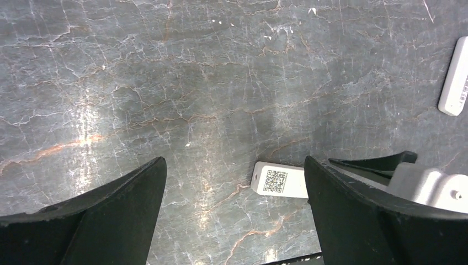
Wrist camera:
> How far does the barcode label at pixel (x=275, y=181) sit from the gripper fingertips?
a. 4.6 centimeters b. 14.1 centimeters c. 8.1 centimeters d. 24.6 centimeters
b
